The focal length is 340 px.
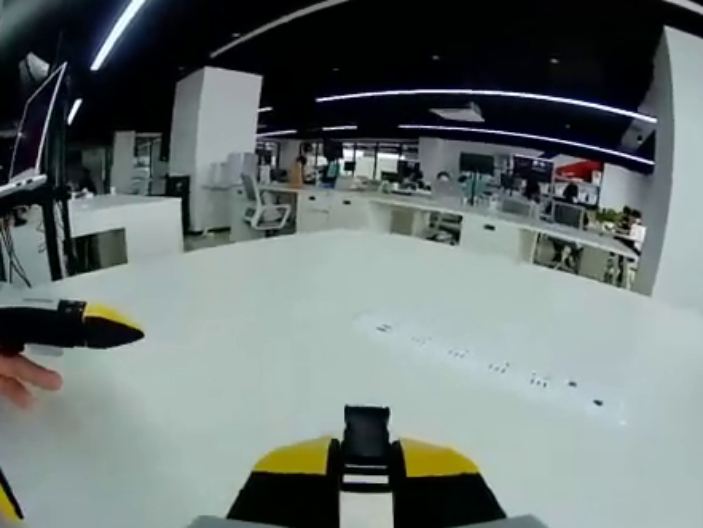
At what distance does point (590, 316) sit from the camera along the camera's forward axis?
1.368ft

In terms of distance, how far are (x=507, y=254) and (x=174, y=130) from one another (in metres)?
4.861

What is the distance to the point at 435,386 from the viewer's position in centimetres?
24.9

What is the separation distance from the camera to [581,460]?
15.6cm

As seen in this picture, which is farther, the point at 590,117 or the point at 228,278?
the point at 590,117

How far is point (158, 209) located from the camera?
1.755 m

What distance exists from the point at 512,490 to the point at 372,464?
0.352 feet

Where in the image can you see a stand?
[56, 219]

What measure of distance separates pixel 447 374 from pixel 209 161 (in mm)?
4732

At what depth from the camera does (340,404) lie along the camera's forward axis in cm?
22.4

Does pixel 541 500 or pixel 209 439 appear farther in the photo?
pixel 209 439

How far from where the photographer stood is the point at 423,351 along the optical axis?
0.304m

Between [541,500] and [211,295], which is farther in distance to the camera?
[211,295]

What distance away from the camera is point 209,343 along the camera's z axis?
29.2 centimetres

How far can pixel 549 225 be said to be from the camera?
2219mm

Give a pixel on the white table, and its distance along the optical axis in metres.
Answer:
(624, 492), 0.120 metres

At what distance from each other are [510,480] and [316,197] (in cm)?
288.0

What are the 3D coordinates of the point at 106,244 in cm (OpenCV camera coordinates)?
(-141.7, -14.7, 156.5)

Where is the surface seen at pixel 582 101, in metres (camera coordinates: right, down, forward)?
(2.941, -2.225, 3.244)
